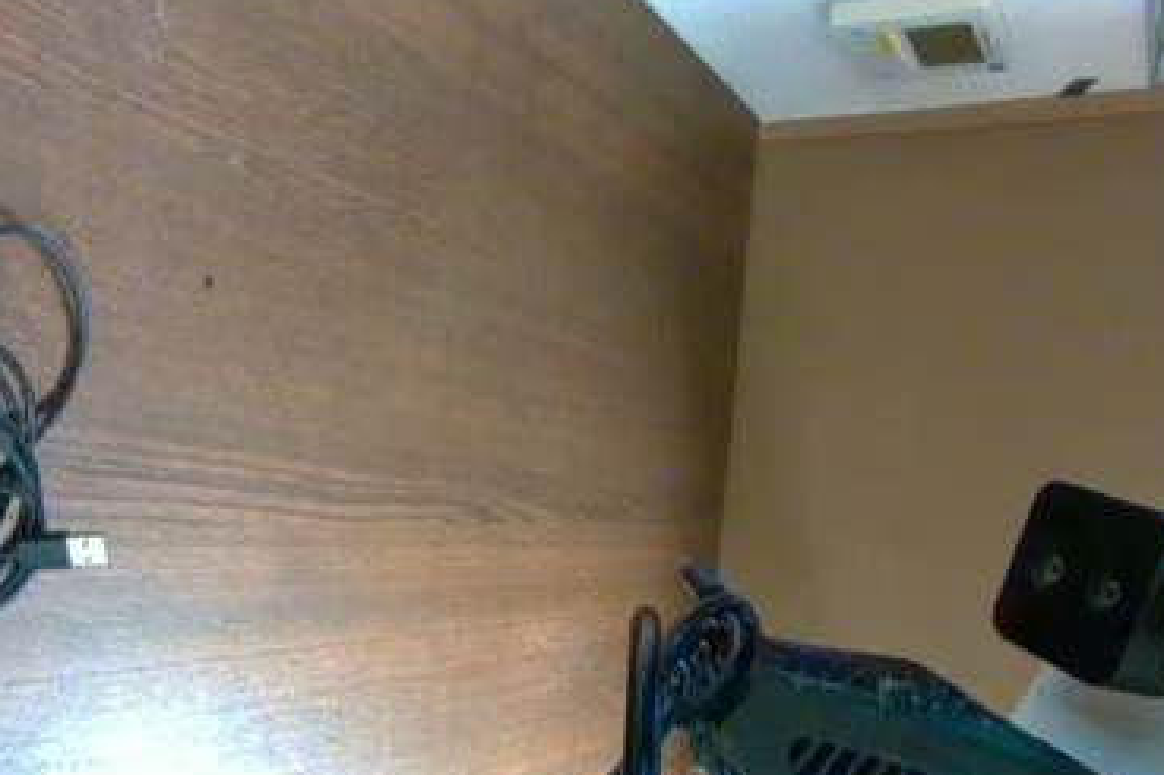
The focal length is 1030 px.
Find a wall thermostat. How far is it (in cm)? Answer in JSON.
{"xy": [925, 30], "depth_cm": 81.0}
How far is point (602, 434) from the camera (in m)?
0.824
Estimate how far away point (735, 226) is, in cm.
102.7
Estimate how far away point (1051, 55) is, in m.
0.856
